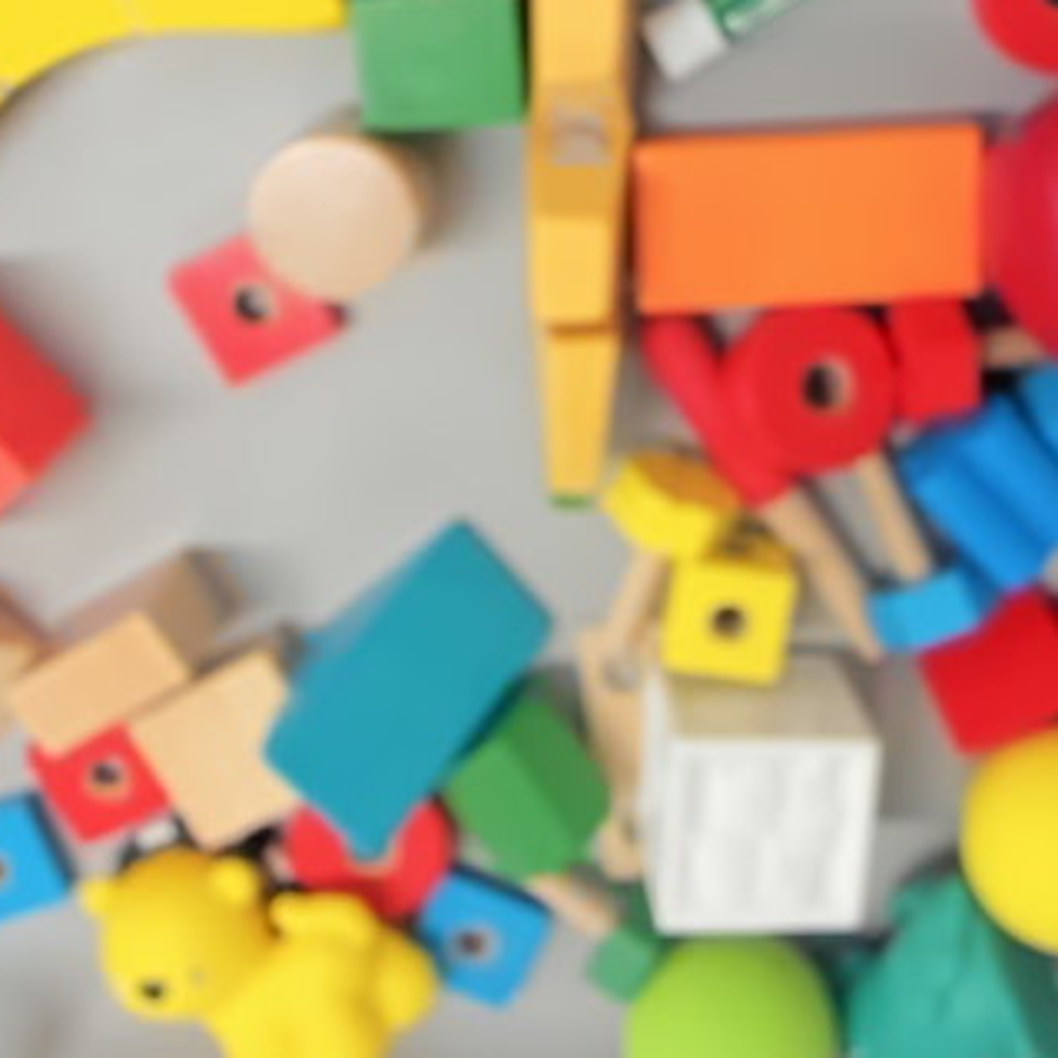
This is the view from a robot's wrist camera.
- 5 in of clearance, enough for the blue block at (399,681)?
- yes
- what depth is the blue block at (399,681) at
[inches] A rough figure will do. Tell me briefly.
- 18 in.
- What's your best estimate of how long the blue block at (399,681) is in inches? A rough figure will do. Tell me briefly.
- I'd guess 3 in.
